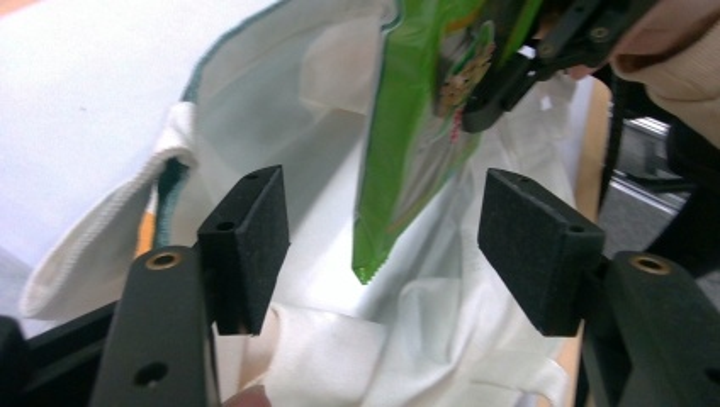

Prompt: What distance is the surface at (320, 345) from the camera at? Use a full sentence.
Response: From the viewpoint of this photo, the surface at (320, 345) is 171 millimeters away.

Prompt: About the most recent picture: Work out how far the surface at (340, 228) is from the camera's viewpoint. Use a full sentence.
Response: Relative to the camera, the surface at (340, 228) sits at a depth of 257 millimeters.

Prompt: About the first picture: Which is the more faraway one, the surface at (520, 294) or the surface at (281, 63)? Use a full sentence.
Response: Comparing the surface at (281, 63) and the surface at (520, 294), the more distant object is the surface at (281, 63).

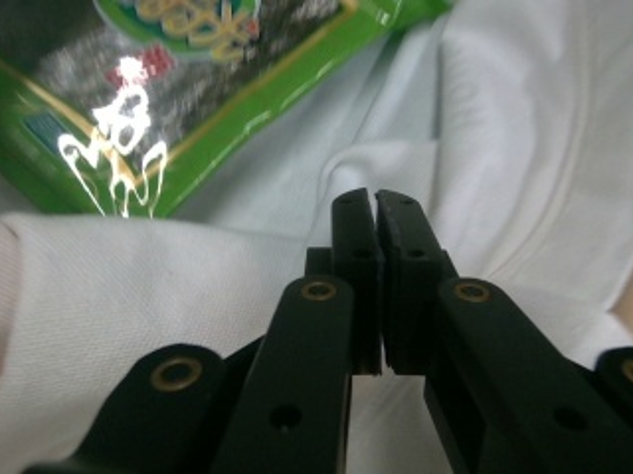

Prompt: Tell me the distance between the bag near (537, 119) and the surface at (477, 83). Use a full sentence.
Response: Measured in 3D, the distance from the bag near (537, 119) to the surface at (477, 83) is 21 millimeters.

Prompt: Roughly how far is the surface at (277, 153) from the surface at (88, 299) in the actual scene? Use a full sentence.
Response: The Euclidean distance from the surface at (277, 153) to the surface at (88, 299) measures 80 millimeters.

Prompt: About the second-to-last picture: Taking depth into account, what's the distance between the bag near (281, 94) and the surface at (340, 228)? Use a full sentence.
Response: Measured point to point, the bag near (281, 94) and the surface at (340, 228) are 101 millimeters apart.

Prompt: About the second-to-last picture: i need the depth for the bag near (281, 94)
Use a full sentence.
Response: From the lens, the bag near (281, 94) is about 253 millimeters away.

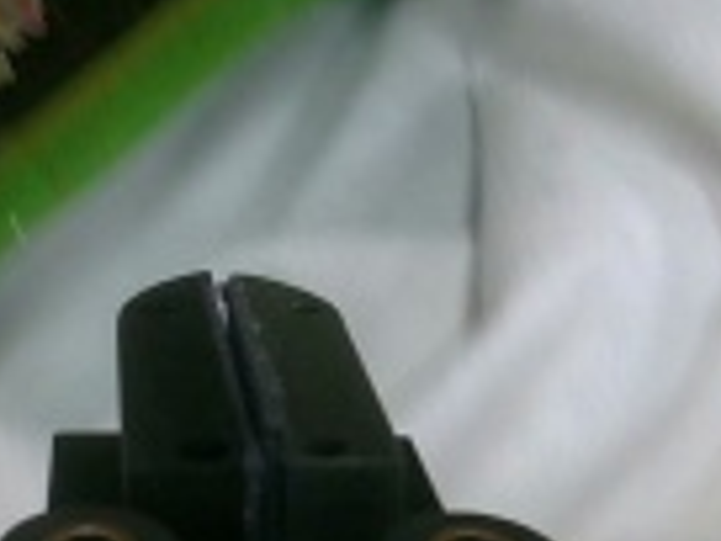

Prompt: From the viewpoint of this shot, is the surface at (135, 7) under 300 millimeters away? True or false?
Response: True

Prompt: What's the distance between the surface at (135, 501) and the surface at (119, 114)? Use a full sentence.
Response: The surface at (135, 501) and the surface at (119, 114) sit about 98 millimeters from each other.

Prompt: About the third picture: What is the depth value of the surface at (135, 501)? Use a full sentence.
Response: The z-distance from the camera to the surface at (135, 501) is 81 millimeters.

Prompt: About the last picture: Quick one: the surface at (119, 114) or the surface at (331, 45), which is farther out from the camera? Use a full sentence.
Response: Between the surface at (331, 45) and the surface at (119, 114), the more distant from the lens is the surface at (331, 45).

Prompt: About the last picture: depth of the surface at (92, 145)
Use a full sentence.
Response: The surface at (92, 145) has a depth from the camera of 165 millimeters.

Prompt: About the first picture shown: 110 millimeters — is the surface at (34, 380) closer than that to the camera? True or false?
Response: True

